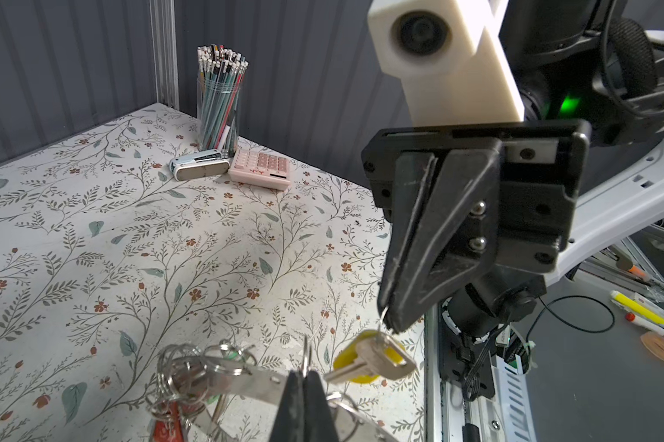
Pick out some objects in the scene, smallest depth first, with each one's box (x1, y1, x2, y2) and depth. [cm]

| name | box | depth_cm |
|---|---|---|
| clear pencil cup | [197, 76, 240, 157] | 55.4 |
| pink calculator | [229, 149, 291, 190] | 58.3 |

